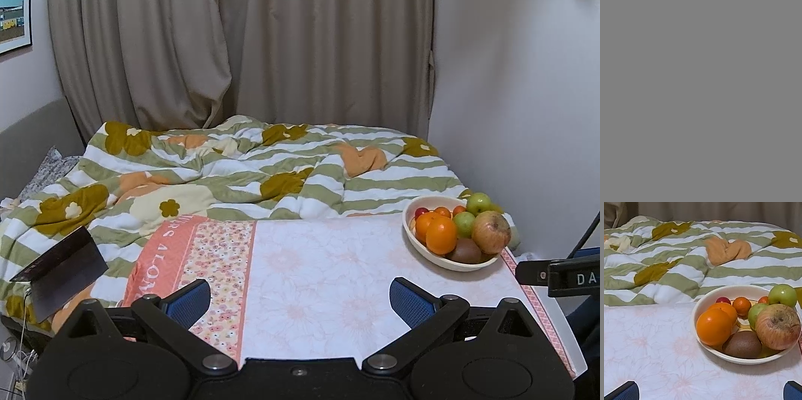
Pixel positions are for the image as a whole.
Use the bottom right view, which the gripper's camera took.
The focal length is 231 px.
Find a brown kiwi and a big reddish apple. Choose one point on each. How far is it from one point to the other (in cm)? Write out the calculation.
Brown kiwi: at (742, 345), depth ≈ 35.6 cm
Big reddish apple: at (779, 327), depth ≈ 32.7 cm
Gap in the image plane ≈ 5.7 cm
Depth gap = 35.6 − 32.7 = 2.9 cm
Total distance = √(gap in the image plane² + depth gap²) = √(5.7² + 2.9²) = 6.4 cm
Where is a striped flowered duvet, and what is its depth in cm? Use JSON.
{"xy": [645, 269], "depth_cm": 90.2}
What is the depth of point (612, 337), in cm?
43.2
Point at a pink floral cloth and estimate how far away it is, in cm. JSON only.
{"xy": [645, 361], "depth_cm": 39.0}
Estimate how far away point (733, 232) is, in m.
1.18
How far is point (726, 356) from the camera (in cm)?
35.0
